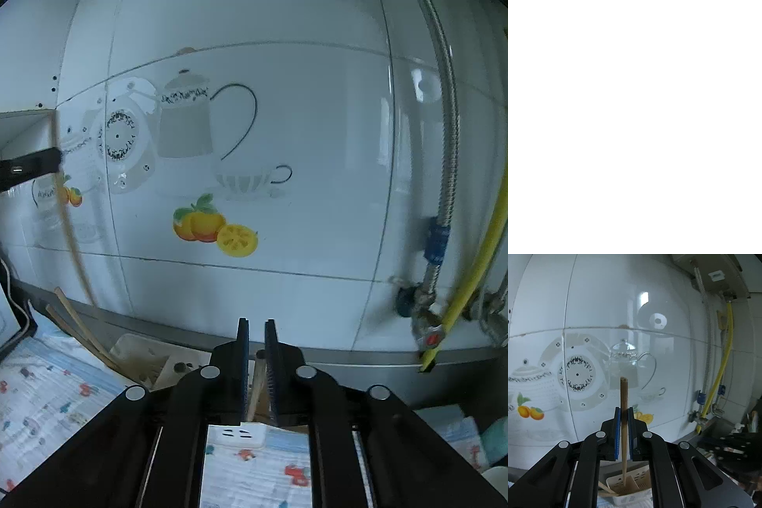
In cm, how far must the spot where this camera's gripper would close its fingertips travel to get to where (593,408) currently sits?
12.7

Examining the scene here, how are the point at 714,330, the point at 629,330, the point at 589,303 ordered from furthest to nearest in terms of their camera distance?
1. the point at 714,330
2. the point at 629,330
3. the point at 589,303

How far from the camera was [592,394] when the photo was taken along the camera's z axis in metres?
0.224

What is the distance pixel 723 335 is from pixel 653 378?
42.6cm

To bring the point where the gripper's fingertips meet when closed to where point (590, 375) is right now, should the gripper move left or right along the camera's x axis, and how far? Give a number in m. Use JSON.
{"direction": "left", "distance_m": 0.073}

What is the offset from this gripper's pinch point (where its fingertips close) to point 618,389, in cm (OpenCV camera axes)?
(-2.2, -1.6, 11.8)

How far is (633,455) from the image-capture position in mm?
65

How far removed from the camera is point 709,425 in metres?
0.475

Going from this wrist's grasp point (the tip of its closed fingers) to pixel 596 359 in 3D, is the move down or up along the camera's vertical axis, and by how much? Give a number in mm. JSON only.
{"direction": "up", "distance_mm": 75}

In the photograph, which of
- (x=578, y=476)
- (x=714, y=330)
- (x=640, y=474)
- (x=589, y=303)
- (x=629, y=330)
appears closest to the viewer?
(x=578, y=476)

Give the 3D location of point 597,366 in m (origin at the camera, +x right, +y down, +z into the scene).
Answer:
(-0.070, -0.029, 0.218)

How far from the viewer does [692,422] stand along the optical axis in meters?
0.420

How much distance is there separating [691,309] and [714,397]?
35.3 cm

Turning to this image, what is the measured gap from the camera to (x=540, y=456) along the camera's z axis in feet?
0.618

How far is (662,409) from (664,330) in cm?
20.4

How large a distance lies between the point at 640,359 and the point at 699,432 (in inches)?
16.86

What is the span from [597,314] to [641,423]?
203 mm

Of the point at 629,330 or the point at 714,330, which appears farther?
the point at 714,330

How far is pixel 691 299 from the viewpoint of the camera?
0.973ft

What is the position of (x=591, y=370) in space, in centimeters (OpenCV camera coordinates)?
(-8.0, -1.9, 21.4)

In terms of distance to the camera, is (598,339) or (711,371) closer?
(598,339)

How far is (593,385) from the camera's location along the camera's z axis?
222 mm

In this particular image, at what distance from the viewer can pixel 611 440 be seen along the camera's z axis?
74 mm

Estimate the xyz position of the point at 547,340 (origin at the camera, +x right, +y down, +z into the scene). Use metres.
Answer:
(-0.154, -0.073, 0.164)

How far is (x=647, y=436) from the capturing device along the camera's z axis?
76 millimetres

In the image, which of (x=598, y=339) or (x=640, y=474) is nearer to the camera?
(x=598, y=339)
